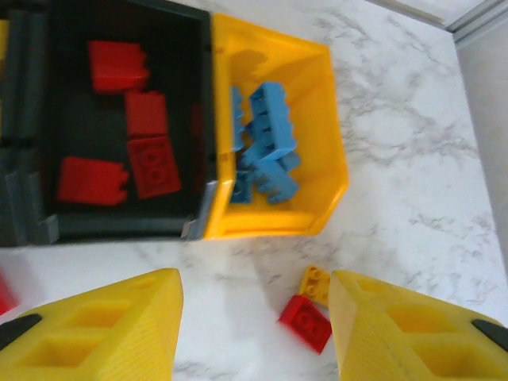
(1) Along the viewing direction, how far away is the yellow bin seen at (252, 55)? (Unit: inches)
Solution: 11.5 inches
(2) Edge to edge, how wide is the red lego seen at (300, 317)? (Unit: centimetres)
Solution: 3.2 centimetres
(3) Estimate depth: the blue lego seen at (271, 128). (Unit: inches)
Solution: 11.0 inches
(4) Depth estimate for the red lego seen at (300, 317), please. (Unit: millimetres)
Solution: 291 millimetres
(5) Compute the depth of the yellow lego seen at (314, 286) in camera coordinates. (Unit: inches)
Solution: 12.1 inches
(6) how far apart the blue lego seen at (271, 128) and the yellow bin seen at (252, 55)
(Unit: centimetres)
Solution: 7.5 centimetres
